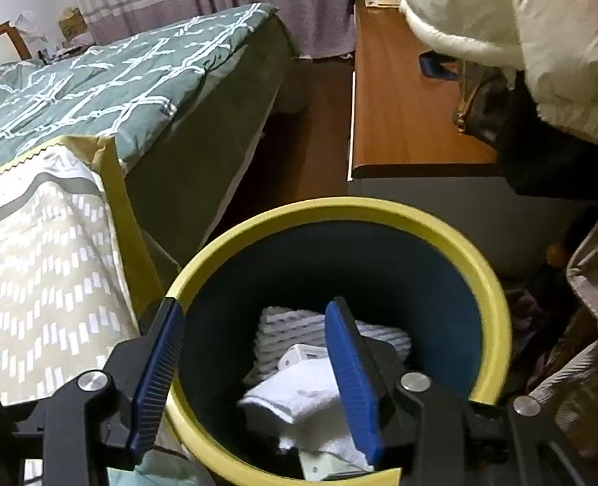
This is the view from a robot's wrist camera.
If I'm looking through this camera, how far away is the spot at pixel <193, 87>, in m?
The depth of the spot at pixel <193, 87> is 1.030 metres.
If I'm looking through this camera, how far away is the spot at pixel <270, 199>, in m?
The depth of the spot at pixel <270, 199> is 1.580 metres.
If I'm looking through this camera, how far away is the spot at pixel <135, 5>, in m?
The depth of the spot at pixel <135, 5> is 2.505 metres.
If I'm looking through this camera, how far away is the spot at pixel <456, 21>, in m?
The depth of the spot at pixel <456, 21> is 0.269 metres.
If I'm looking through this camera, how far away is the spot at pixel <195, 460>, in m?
The depth of the spot at pixel <195, 460> is 0.181 metres.
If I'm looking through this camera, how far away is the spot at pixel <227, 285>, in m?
The depth of the spot at pixel <227, 285> is 0.309 metres.
